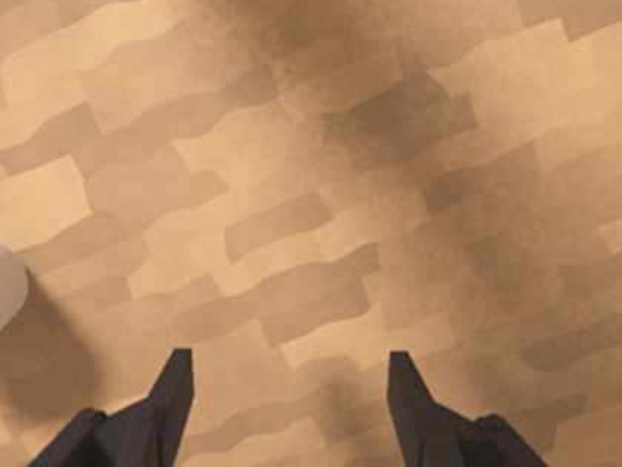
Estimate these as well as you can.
Input: how far up or down should you move the gripper, in its own frame, to line up on point <445, 202>?
Output: 30 mm up
Input: Which way is point <123, 22> from the gripper, left or right?
Output: left
Input: How far forward of the tool tip is point <123, 22>, along the tool axis?
Output: about 109 mm
Input: which direction should the robot hand go, and how much, to face point <498, 55> straight on
Output: 101 mm to the right, 104 mm up
Input: how far is point <498, 55> in front of gripper along the direction its pointing
Output: about 101 mm
Input: For point <123, 22>, give the up-or-down offset from the gripper's boresight in the wrist image.
Output: 120 mm up
Input: Is point <445, 202> on the left or right of the gripper as seen in the photo?
Output: right
